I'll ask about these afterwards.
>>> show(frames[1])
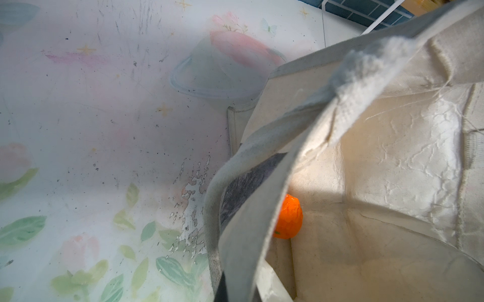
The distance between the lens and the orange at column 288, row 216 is 23.3 centimetres.
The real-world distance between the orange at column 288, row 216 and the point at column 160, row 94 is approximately 26.9 centimetres.
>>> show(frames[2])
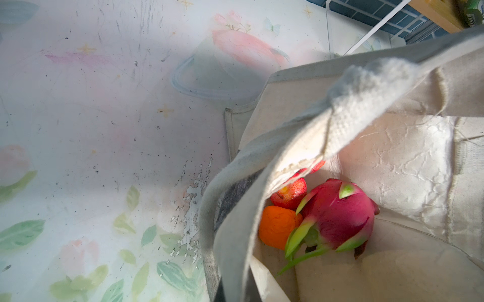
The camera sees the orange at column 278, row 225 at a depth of 22.4 centimetres.
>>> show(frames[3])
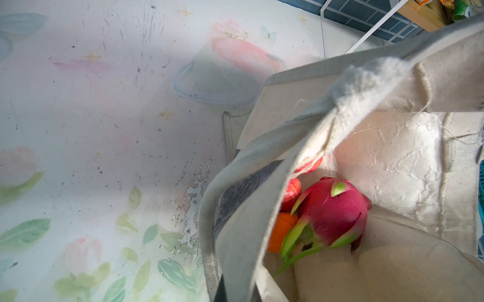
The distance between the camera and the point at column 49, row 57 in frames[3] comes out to 24.9 centimetres.
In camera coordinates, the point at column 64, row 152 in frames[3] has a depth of 23.2 centimetres.
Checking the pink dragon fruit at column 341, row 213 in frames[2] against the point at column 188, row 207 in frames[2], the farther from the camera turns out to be the point at column 188, row 207 in frames[2].
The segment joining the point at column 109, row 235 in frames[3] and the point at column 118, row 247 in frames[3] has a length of 1.9 centimetres.
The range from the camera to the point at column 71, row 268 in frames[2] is 19.8 centimetres.
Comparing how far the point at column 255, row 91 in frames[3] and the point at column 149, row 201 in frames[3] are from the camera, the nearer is the point at column 149, row 201 in frames[3].
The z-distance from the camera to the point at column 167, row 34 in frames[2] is 30.0 centimetres.
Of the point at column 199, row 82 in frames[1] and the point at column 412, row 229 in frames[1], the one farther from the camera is the point at column 199, row 82 in frames[1].
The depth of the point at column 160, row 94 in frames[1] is 28.1 centimetres.
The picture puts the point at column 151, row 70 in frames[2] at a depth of 27.7 centimetres.
